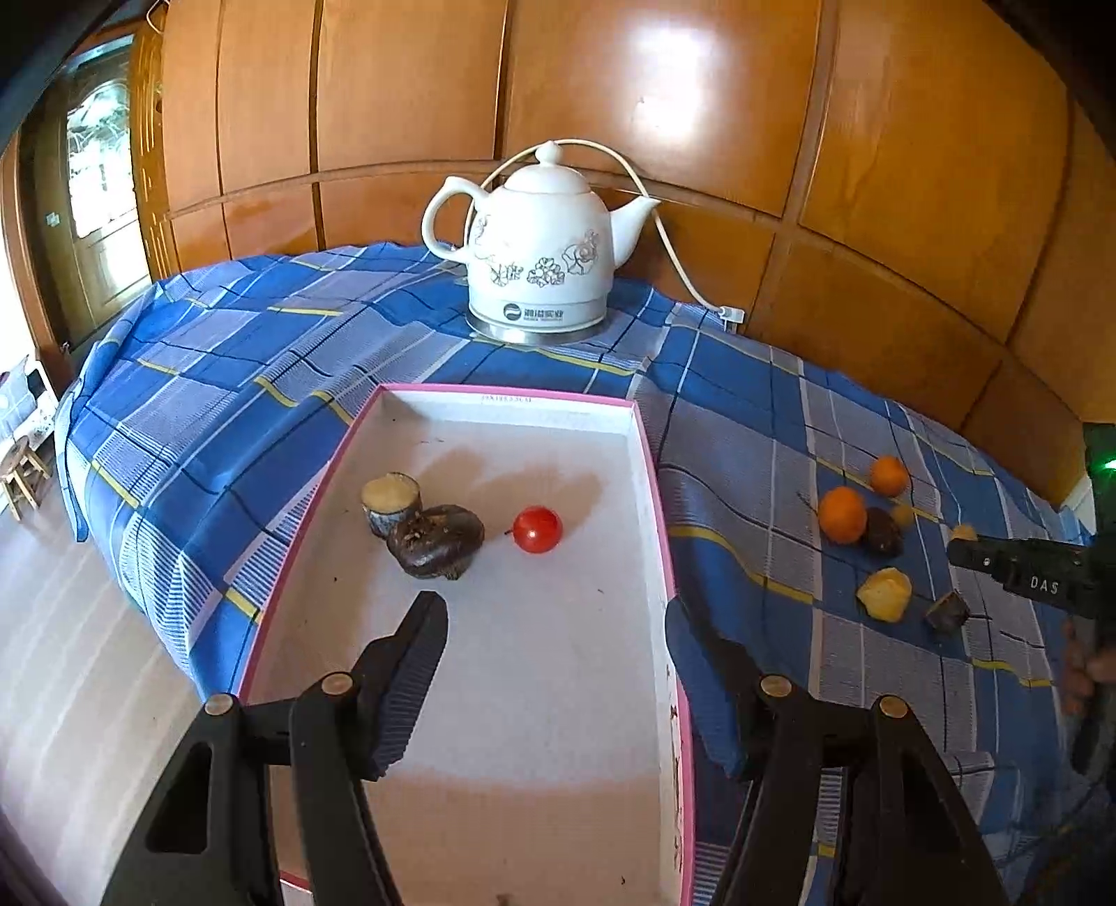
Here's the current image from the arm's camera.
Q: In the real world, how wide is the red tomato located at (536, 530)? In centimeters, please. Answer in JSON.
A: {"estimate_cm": 2.6}
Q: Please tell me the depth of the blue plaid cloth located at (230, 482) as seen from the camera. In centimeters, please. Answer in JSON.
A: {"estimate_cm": 21.8}
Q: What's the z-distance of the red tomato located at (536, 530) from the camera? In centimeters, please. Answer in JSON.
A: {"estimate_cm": 22.2}
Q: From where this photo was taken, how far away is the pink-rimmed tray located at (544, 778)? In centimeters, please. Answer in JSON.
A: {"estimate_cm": 15.3}
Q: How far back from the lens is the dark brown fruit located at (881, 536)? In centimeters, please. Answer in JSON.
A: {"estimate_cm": 25.1}
